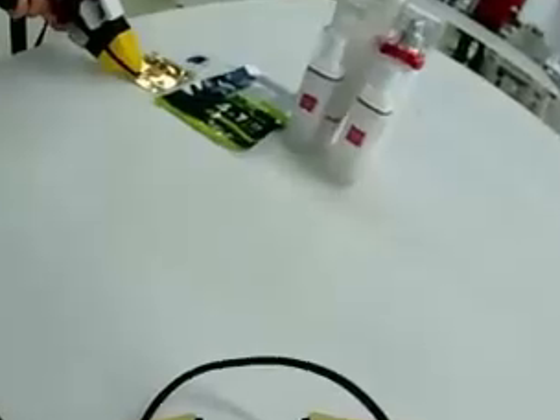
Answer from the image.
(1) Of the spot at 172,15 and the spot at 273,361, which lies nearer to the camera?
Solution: spot at 273,361
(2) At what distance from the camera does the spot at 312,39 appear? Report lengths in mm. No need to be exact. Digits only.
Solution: 642
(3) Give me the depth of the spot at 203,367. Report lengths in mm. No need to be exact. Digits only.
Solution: 192
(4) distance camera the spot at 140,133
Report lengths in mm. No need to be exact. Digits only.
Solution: 318
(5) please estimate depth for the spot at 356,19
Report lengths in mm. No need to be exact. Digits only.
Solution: 300
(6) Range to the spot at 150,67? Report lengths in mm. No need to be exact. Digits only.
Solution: 410
